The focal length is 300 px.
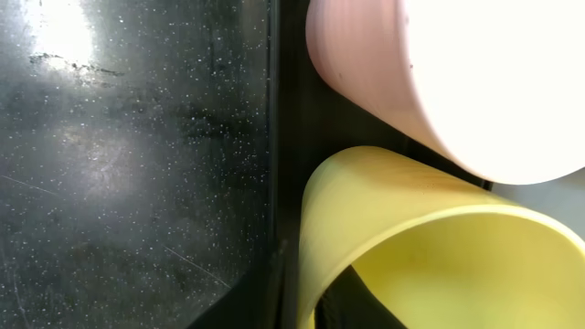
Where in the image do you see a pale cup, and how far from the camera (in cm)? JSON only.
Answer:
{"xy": [366, 73], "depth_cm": 6.5}

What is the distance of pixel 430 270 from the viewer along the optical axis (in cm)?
11.7

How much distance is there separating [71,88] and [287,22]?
88 mm

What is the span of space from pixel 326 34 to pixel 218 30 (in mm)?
54

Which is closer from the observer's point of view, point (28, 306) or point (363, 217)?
point (363, 217)

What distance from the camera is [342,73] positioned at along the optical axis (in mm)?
83

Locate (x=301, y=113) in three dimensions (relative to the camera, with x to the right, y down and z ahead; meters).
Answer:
(0.007, -0.023, 0.134)

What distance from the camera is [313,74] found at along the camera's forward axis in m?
0.13

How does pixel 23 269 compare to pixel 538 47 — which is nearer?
pixel 538 47

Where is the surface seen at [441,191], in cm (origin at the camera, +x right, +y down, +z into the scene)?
(3.9, 0.7, 7.3)

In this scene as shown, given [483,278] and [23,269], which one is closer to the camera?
[483,278]

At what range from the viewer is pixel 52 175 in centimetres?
11.8

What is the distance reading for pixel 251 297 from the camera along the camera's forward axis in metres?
0.07

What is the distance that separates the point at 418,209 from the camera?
0.07m

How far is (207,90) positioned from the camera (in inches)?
4.88

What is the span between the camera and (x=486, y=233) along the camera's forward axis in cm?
9.7

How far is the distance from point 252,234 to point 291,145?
0.162ft

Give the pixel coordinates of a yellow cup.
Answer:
(430, 247)

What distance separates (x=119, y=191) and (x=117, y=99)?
39mm
